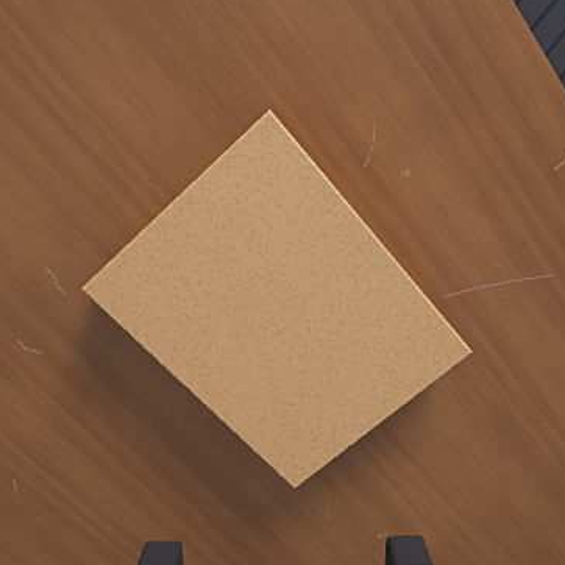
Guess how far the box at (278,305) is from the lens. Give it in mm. Estimated at 173 millimetres.
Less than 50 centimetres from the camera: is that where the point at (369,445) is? yes
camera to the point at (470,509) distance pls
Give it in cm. I'd estimate 22.5 centimetres.
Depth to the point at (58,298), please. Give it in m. 0.193 metres from the camera.
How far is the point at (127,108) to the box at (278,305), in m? I get 0.084 metres.
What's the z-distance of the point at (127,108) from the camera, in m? The point at (127,108) sits about 0.177 metres away.
